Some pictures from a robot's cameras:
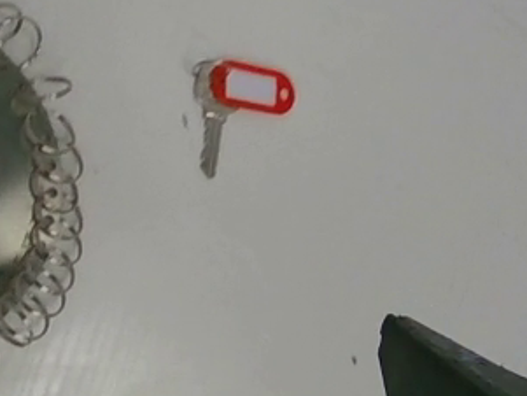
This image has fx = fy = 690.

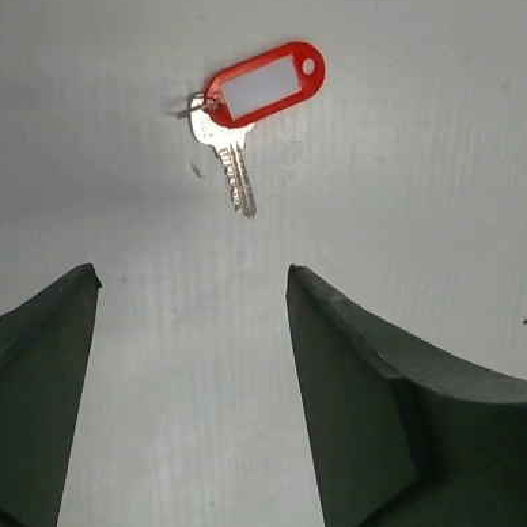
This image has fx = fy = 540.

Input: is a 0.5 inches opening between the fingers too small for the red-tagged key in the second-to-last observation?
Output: yes
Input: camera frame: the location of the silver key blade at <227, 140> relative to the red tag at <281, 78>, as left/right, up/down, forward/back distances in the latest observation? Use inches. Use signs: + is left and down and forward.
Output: (+0.8, +0.9, +0.1)
